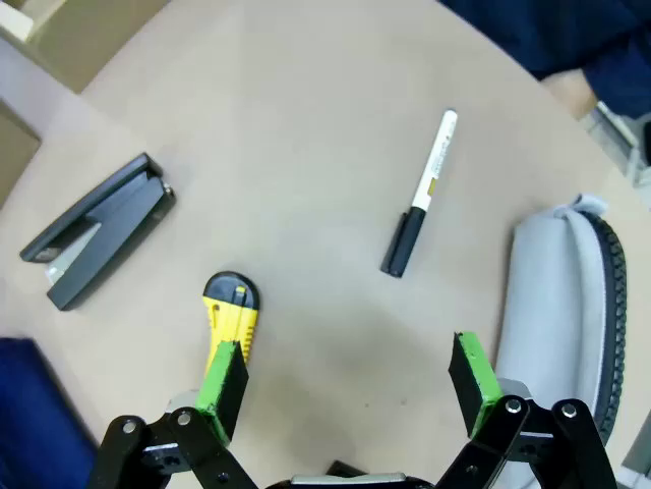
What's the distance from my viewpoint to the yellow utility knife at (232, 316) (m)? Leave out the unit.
0.224
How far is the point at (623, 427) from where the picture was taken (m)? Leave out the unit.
0.272
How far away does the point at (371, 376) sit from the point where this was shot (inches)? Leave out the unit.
9.7
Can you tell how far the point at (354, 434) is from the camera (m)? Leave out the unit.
0.241
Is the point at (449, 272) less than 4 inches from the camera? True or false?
false
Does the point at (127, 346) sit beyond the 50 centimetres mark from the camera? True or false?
false
